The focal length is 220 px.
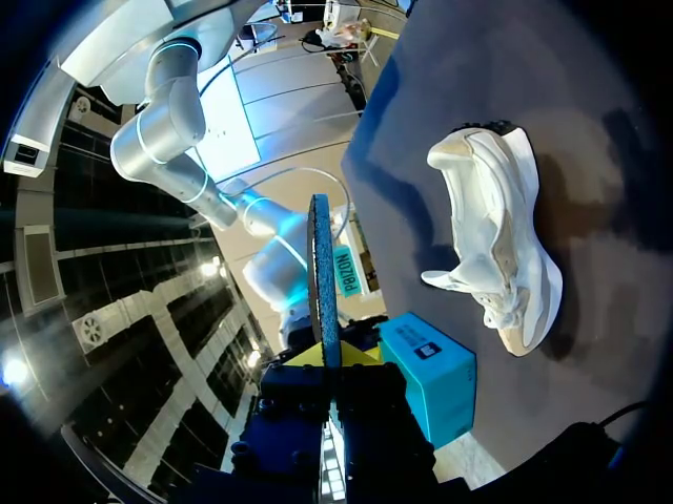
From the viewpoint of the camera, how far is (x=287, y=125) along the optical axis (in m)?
1.921

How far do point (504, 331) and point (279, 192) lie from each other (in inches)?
81.46

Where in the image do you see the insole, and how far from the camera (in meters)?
[323,274], 0.095 meters

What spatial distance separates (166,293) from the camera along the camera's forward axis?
4008 mm

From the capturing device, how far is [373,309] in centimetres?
253.2

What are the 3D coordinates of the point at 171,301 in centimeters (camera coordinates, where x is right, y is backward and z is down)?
(-379.5, -410.5, 103.9)

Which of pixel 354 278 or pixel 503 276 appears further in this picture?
pixel 354 278

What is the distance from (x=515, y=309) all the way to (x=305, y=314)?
0.891 ft

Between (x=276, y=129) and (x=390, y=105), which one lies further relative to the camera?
(x=276, y=129)

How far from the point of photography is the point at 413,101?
0.314 metres

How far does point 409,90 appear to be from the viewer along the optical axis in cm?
30.7

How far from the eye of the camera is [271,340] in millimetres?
2511

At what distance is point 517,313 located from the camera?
0.169 meters

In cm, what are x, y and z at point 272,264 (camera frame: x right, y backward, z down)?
(-10.3, -36.3, 1.1)

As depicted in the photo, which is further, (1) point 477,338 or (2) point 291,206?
(2) point 291,206

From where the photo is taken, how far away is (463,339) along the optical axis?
42.1 cm

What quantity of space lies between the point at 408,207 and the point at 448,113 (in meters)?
0.275

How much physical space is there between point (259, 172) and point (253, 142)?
14.79 inches
